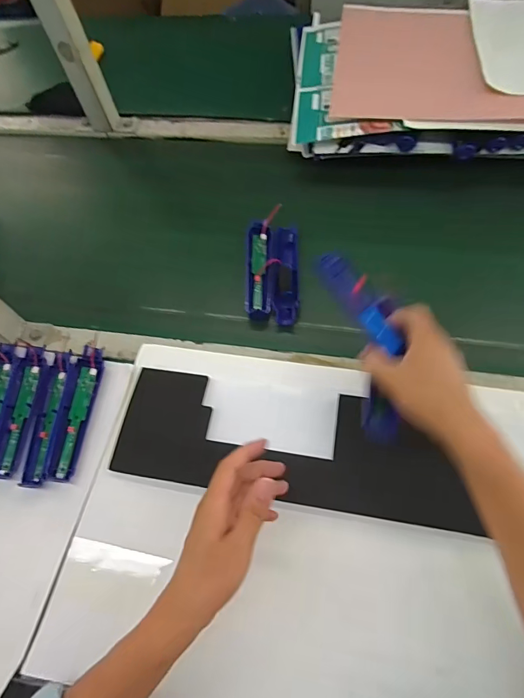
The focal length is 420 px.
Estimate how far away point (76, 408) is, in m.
0.497
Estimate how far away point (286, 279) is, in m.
0.587
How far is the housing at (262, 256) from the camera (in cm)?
60.7
